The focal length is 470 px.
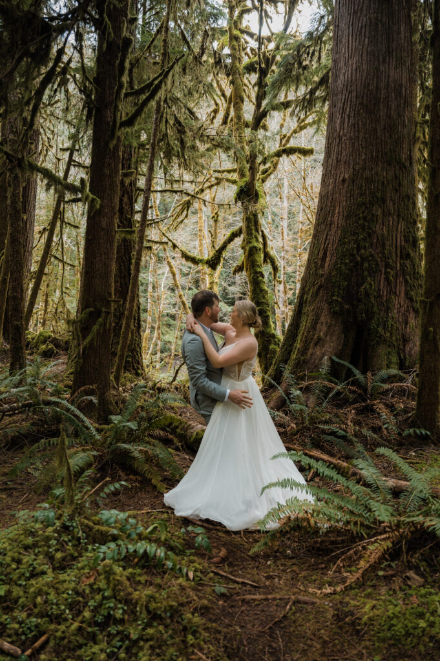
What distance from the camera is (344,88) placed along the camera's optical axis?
6.58 m

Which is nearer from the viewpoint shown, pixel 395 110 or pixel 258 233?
pixel 395 110

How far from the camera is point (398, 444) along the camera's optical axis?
4.92m

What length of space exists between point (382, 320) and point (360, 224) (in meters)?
1.30

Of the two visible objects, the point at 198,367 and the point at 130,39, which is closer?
the point at 198,367

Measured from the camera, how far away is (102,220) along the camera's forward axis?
5254 mm

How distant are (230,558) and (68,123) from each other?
8.17 meters

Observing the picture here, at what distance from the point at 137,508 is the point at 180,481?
460mm

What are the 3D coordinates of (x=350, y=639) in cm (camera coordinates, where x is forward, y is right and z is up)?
(247, 69, -163)

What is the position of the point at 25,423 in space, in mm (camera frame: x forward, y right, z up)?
(5152, -2134, -1025)

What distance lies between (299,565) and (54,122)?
1195 cm

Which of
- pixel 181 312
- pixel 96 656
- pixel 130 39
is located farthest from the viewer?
pixel 181 312

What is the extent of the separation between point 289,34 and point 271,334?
5.76 meters

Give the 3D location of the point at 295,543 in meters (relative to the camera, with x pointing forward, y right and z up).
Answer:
(3.52, 0.57, -1.59)

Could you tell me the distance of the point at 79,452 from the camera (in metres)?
4.12

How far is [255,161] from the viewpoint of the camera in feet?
31.9

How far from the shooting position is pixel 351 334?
6164 mm

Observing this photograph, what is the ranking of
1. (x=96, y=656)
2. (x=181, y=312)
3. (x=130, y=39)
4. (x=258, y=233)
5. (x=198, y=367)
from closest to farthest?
1. (x=96, y=656)
2. (x=198, y=367)
3. (x=130, y=39)
4. (x=258, y=233)
5. (x=181, y=312)

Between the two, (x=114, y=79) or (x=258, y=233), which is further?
(x=258, y=233)

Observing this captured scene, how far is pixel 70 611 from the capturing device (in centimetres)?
248

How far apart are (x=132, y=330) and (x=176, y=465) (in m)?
4.81

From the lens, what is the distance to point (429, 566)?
9.41 feet

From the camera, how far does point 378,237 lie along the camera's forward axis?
6188 millimetres
